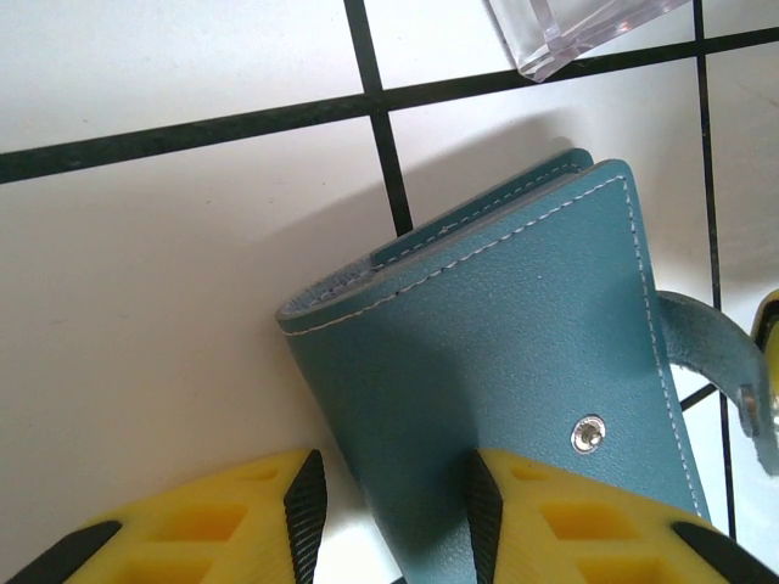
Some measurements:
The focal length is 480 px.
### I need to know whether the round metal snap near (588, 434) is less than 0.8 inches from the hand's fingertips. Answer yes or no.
no

